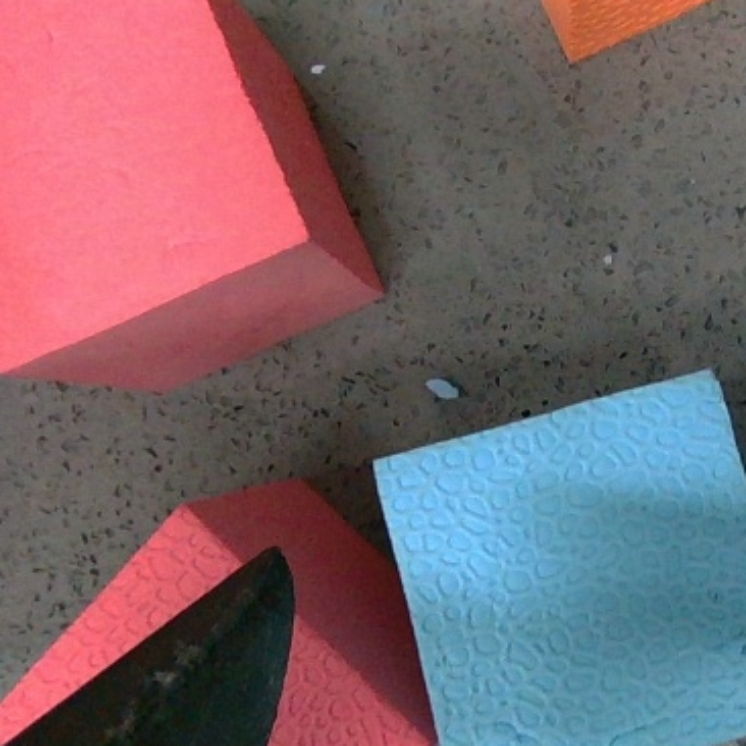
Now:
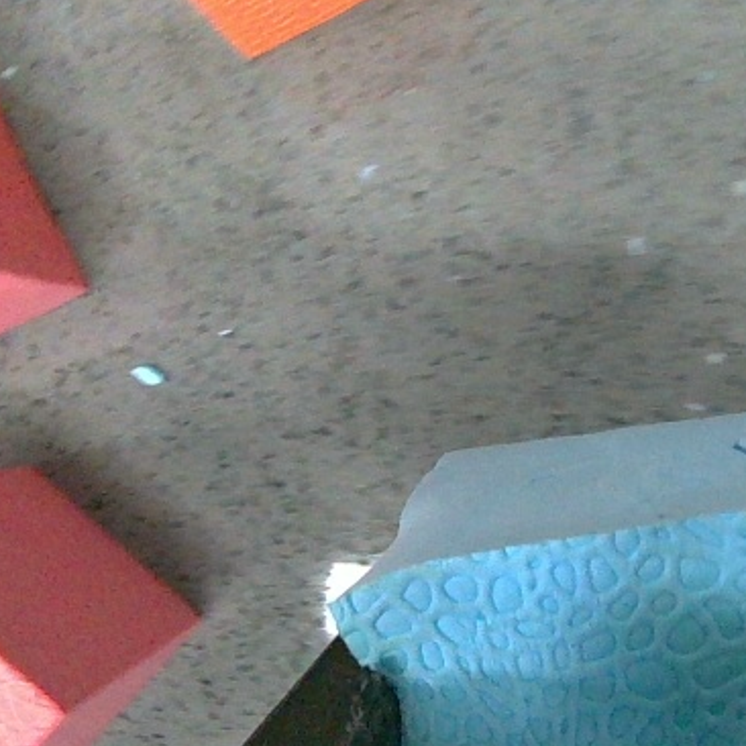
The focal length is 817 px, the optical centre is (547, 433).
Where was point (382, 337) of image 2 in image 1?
[696, 360]
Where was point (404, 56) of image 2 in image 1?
[732, 66]
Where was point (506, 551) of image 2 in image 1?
moved
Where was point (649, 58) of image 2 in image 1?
out of view
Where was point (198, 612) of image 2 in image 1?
hidden
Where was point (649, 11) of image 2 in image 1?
out of view
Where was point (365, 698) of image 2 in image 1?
on the gripper
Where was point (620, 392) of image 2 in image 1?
out of view
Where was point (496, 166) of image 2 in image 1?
out of view
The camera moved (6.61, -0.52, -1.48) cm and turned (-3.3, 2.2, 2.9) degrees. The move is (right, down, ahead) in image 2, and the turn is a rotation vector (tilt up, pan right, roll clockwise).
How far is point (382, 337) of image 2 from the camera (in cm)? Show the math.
In image 1: (696, 360)
Lens distortion: small
With the camera's turn undone = (696, 360) rotated by (3.3, -2.2, -2.9) degrees = (660, 306)
Shift in x = 660 - 382 = 278 px
Pixels from centre = 660 - 547 = 113 px
Depth = (focal length * move right - pixels from centre * move ahead) / shift = (817 * 6.61 - 113 * (-1.48)) / 278 = (5400.37 - (-167.24)) / 278 = 5567.61 / 278 = 20.0 cm
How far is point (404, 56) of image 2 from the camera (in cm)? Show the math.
In image 1: (732, 66)
Lens distortion: small
With the camera's turn undone = (732, 66) rotated by (3.3, -2.2, -2.9) degrees = (684, 3)
Shift in x = 684 - 404 = 280 px
Pixels from centre = 684 - 547 = 137 px
Depth = (focal length * move right - pixels from centre * move ahead) / shift = (817 * 6.61 - 137 * (-1.48)) / 280 = (5400.37 - (-202.76)) / 280 = 5603.13 / 280 = 20.0 cm
